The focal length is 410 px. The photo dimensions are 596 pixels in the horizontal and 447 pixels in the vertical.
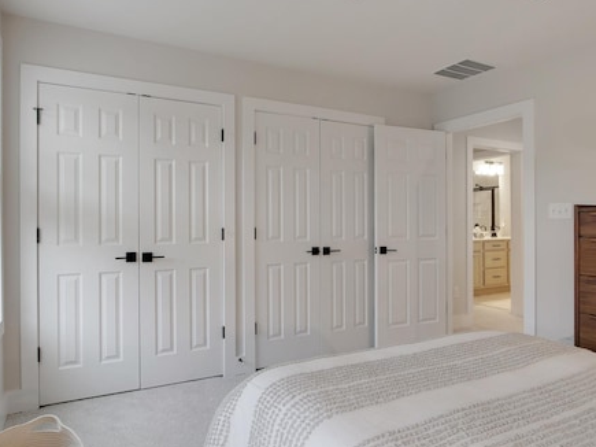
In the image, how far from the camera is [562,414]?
122 cm

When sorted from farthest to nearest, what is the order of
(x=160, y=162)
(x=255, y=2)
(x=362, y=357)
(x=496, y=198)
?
(x=496, y=198)
(x=160, y=162)
(x=255, y=2)
(x=362, y=357)

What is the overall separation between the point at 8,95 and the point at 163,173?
1029 millimetres

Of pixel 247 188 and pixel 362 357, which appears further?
pixel 247 188

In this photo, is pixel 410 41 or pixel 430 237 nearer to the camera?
pixel 410 41

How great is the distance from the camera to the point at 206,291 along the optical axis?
10.1 feet

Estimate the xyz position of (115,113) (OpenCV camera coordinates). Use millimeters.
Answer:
(-1249, -756, 2765)

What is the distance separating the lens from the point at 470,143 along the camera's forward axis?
4.76 m

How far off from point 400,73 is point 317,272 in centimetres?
187

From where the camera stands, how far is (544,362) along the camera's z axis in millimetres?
1674

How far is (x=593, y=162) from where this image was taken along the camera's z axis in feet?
9.65

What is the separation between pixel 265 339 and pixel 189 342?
0.60 m

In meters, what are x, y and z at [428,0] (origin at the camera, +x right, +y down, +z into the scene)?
(0.75, -1.29, 2.37)

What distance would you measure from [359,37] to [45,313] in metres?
2.78

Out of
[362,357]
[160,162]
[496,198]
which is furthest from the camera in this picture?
[496,198]

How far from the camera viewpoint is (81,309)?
2.69m

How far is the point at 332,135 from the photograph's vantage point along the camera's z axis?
11.7 feet

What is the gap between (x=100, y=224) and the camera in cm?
273

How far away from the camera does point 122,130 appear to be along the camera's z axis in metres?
2.79

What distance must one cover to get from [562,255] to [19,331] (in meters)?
3.80

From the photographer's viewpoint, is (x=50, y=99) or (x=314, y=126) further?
(x=314, y=126)

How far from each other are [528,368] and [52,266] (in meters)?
2.69

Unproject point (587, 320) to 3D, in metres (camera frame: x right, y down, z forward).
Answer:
(1.72, 0.57, 2.47)
